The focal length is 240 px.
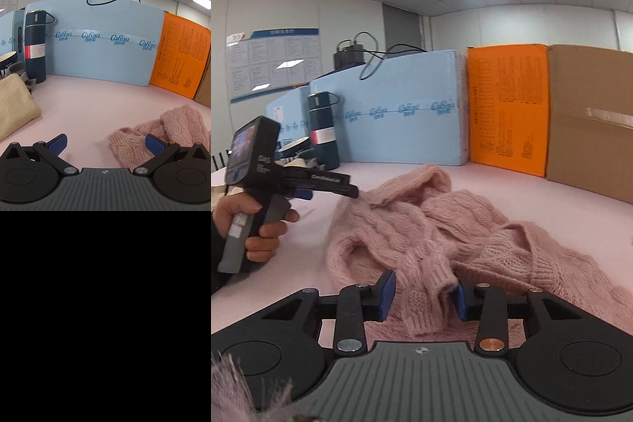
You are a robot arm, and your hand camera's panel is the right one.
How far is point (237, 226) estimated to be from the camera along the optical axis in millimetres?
226

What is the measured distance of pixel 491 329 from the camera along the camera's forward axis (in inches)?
2.46

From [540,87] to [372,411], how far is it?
0.525 meters

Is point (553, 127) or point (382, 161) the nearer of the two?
point (553, 127)

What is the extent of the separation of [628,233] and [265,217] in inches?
19.29

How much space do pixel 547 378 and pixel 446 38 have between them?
4.815 metres

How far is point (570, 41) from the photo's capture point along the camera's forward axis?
249.2cm

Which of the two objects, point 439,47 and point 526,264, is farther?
point 439,47

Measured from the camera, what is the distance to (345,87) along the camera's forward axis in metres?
0.588

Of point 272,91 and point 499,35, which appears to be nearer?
point 272,91

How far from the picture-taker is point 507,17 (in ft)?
9.460

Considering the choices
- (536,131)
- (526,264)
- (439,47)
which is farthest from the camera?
(439,47)

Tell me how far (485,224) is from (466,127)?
1.179ft

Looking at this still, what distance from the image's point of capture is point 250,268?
0.248 m

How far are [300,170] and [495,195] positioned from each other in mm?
306

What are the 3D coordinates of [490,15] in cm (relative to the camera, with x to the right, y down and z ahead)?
(117.5, -334.6, 301.3)

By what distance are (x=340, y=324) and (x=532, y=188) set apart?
42.6 cm

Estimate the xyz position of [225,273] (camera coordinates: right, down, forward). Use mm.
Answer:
(-251, 77, 226)

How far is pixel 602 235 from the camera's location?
262 mm

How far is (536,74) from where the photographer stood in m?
0.392

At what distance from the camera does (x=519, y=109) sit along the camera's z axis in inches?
17.85

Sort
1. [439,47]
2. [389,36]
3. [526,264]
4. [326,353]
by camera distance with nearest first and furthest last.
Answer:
[326,353]
[526,264]
[389,36]
[439,47]

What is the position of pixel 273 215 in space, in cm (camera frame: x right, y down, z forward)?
(-18.4, 0.5, 26.1)
